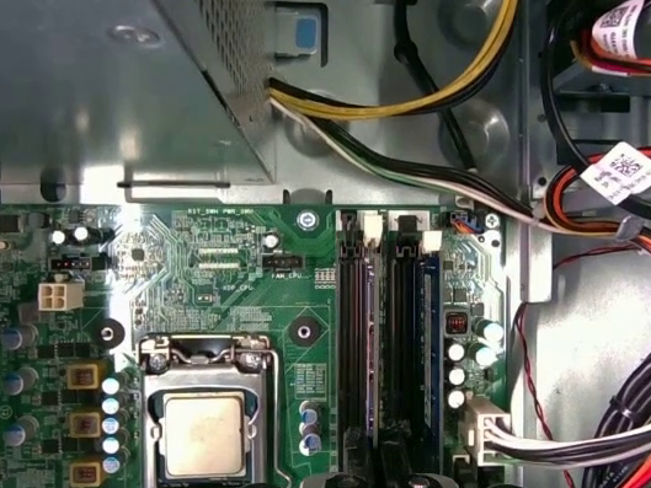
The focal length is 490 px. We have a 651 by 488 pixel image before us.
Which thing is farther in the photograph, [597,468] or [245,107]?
[597,468]

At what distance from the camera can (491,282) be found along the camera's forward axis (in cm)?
19.2

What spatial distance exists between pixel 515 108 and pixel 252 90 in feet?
0.41

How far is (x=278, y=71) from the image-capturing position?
0.664 feet

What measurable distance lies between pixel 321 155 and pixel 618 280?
0.462 ft

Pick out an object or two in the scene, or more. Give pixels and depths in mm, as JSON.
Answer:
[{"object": "processor socket", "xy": [206, 432], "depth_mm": 183}]

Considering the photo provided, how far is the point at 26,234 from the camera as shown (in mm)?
189

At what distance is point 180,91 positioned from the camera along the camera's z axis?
0.09 meters

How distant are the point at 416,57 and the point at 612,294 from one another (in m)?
0.13

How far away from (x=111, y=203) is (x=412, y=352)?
0.13 metres

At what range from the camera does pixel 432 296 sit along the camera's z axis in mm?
168

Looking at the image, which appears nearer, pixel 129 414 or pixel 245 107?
pixel 245 107

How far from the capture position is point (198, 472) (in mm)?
183

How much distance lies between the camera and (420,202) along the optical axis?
20.0 cm

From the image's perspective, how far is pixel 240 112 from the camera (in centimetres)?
11.2

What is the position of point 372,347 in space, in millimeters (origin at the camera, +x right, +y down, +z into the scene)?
(17, 38, 176)

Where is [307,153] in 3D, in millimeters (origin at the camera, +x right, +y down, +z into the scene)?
(-7, -37, 202)

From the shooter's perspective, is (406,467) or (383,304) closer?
(406,467)
